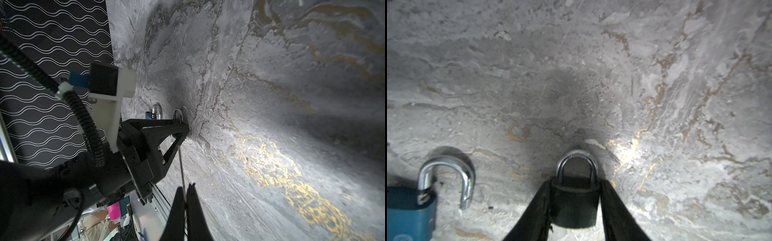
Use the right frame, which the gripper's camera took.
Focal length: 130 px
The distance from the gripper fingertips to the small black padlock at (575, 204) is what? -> 12 millimetres
